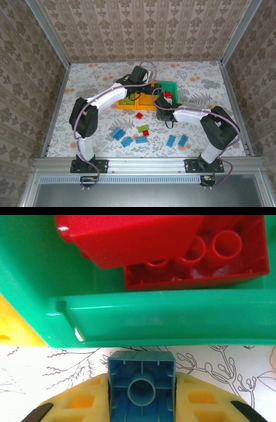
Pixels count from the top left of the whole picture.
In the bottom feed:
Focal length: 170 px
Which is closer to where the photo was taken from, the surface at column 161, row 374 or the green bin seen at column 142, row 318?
The green bin seen at column 142, row 318
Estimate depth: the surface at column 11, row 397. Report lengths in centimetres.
11.3 centimetres
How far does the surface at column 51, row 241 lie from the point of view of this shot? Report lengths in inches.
2.3 inches
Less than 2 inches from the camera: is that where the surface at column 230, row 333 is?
No
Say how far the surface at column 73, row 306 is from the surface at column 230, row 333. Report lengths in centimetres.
6.0 centimetres
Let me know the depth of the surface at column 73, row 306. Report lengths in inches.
2.3 inches
